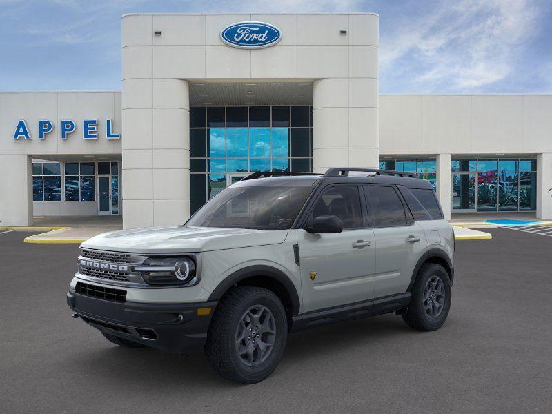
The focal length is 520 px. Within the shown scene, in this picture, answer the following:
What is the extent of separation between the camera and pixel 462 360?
5270 millimetres

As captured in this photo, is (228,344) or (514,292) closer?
(228,344)

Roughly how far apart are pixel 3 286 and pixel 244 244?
273 inches

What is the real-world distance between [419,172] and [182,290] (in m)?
30.6

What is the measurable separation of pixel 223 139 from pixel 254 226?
2268cm

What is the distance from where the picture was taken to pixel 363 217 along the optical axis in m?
5.82

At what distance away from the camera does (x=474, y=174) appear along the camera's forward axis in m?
34.3

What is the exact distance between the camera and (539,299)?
830 centimetres

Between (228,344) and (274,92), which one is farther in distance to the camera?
(274,92)

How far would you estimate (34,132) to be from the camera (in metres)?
25.1

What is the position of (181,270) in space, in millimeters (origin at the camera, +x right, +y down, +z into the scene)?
(-777, 527, 4301)

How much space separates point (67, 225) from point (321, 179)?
22.3m

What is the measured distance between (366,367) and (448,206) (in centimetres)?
2306

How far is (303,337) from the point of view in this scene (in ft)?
20.5

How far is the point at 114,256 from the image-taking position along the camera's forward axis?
458 cm

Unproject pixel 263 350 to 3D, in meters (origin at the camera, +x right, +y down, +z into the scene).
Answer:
(-0.12, 1.31, 4.73)

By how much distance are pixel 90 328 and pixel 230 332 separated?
296 cm

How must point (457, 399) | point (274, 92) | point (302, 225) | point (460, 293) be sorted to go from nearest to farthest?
point (457, 399), point (302, 225), point (460, 293), point (274, 92)

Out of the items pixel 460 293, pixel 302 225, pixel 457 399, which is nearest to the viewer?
pixel 457 399

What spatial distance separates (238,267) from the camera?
14.8 feet

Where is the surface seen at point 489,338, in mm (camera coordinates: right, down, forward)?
(2481, 1527, 6055)

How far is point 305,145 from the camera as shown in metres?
27.4

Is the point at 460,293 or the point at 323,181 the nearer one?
the point at 323,181
